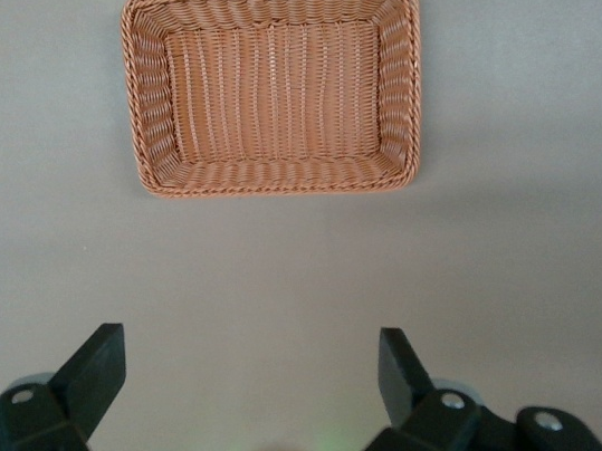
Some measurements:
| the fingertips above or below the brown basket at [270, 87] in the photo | below |
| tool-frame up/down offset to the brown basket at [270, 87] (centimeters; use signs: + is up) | 15.7 |
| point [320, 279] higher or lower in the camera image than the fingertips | higher |
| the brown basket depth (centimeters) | 56.1 |
